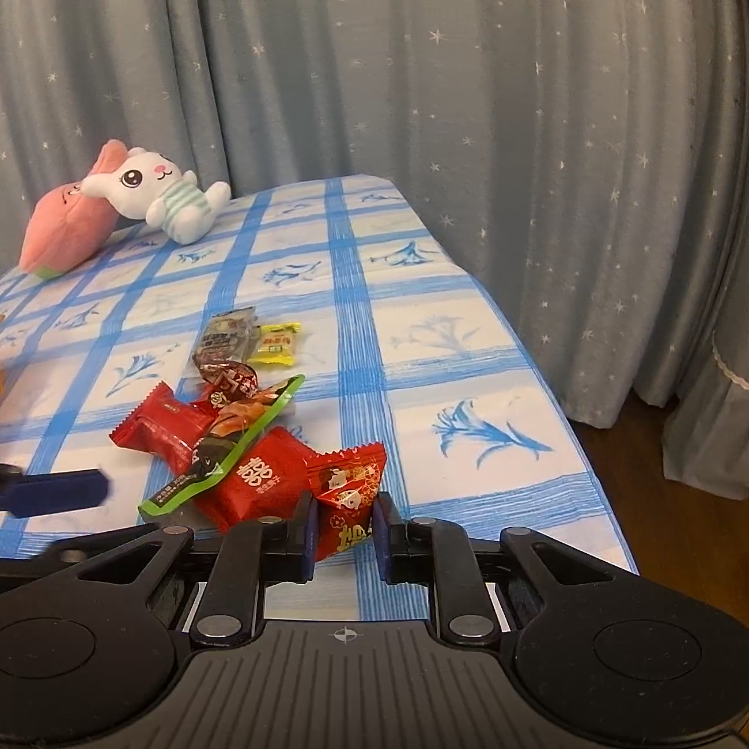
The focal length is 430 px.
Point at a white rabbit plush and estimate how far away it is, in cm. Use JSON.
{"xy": [148, 188], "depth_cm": 46.3}
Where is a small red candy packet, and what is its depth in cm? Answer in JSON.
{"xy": [344, 479], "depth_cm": 14.6}
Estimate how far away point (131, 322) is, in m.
0.379
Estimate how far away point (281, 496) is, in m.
0.177
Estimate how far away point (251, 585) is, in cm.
6.8
